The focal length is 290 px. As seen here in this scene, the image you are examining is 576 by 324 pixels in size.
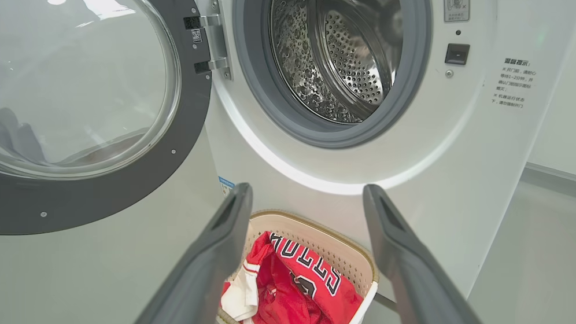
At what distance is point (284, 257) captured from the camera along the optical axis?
447mm

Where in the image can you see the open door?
(100,200)

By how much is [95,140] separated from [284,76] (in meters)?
0.313

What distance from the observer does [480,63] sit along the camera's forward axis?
264 millimetres

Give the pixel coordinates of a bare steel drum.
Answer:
(343, 44)

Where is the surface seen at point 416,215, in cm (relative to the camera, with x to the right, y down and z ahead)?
(17.0, 7.1, 37.4)

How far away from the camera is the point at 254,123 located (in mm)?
530

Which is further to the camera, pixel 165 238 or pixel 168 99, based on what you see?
pixel 165 238

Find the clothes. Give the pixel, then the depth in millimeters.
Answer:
(303,299), 435 millimeters

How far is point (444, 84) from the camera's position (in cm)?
29.8

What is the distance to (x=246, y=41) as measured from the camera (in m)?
0.457

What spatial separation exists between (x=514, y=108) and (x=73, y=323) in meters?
0.746

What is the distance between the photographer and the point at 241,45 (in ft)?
1.520

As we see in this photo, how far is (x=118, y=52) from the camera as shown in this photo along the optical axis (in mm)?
378

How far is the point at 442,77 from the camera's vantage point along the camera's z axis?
297 mm

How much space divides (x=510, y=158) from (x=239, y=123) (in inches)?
16.53

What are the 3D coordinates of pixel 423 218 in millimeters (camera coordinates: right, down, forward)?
(177, 74, 368)

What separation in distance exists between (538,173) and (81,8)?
1.059 m

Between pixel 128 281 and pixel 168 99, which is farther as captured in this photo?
pixel 128 281

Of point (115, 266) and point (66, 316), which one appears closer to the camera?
point (66, 316)
